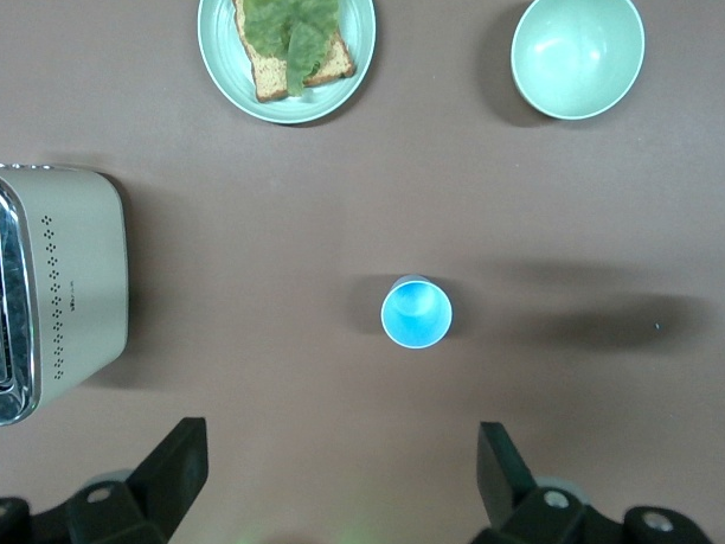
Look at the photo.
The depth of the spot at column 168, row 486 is 12 cm.
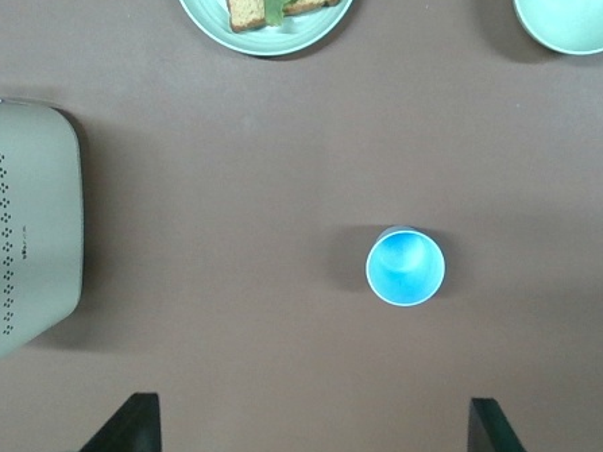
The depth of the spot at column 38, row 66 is 60 cm.
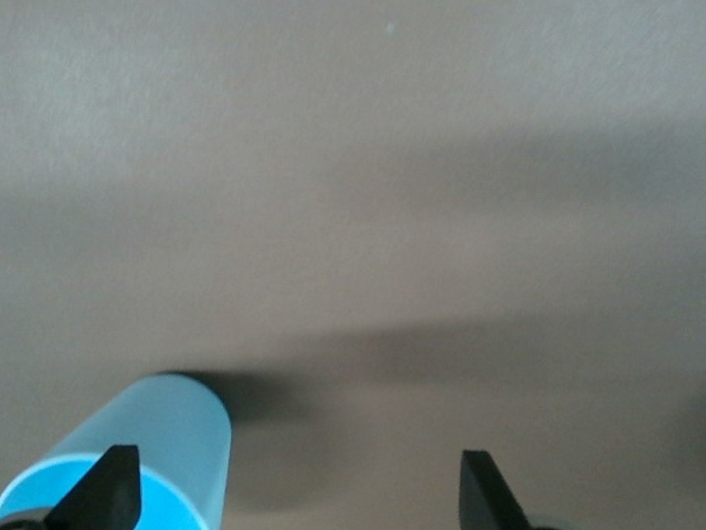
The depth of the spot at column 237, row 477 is 27 cm.
